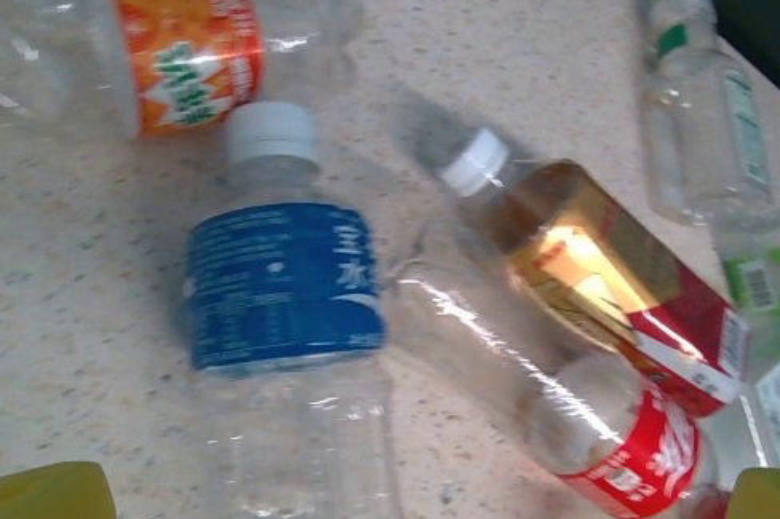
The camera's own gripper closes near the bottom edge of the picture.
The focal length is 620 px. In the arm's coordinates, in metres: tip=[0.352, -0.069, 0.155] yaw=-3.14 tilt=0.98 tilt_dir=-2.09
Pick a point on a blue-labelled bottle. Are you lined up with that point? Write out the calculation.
Blue-labelled bottle: pixel (286, 366)
Where the gripper would land, going straight down: (161, 485)
Offset right in the image ≈ 0.019 m
Offset up in the image ≈ 0.034 m
Image right, in the arm's axes = (cos(yaw), sin(yaw)) = (cos(-3.14), sin(-3.14)) = (-1.000, -0.002)
Image up, in the arm's axes = (-sin(yaw), cos(yaw)) = (0.002, -1.000)
Move = offset right × image right + offset up × image up = 0.019 × (-1.000, -0.002) + 0.034 × (0.002, -1.000) = (-0.019, -0.034) m
Goal = tip + move = (0.352, -0.069) + (-0.019, -0.034) = (0.333, -0.103) m
Distance to move = √((-0.019)² + (-0.034)²) = 0.039 m
Lined up (within 0.02 m)? 0.039 ≥ 0.02, so no
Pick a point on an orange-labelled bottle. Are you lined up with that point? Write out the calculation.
Orange-labelled bottle: pixel (170, 39)
Where the gripper would land, going straight down: (161, 485)
Offset right in the image ≈ -0.029 m
Offset up in the image ≈ 0.127 m
Image right, in the arm's axes = (cos(yaw), sin(yaw)) = (cos(-3.14), sin(-3.14)) = (-1.000, -0.002)
Image up, in the arm's axes = (-sin(yaw), cos(yaw)) = (0.002, -1.000)
Move = offset right × image right + offset up × image up = -0.029 × (-1.000, -0.002) + 0.127 × (0.002, -1.000) = (0.029, -0.127) m
Goal = tip + move = (0.352, -0.069) + (0.029, -0.127) = (0.381, -0.196) m
Distance to move = √(0.029² + (-0.127)²) = 0.130 m
Lined up (within 0.02 m)? 0.130 ≥ 0.02, so no
